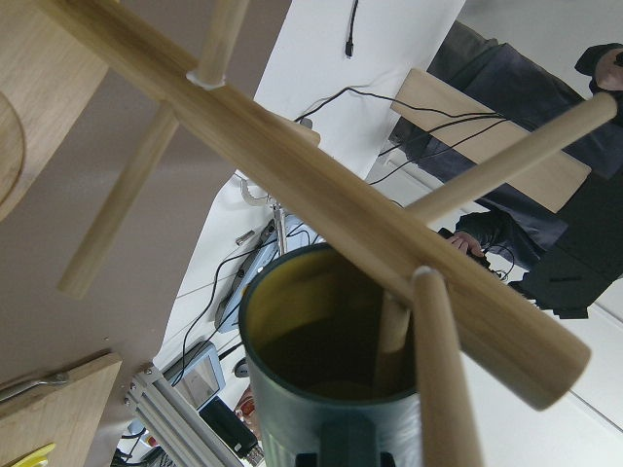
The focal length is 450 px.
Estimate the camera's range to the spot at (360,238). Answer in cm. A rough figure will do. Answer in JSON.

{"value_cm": 14}

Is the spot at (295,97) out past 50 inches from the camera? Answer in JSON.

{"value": false}

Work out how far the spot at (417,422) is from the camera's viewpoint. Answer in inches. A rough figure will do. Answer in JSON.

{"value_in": 6}

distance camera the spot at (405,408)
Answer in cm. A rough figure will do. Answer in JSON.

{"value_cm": 14}

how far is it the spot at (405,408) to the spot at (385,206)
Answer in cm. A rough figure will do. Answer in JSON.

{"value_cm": 6}

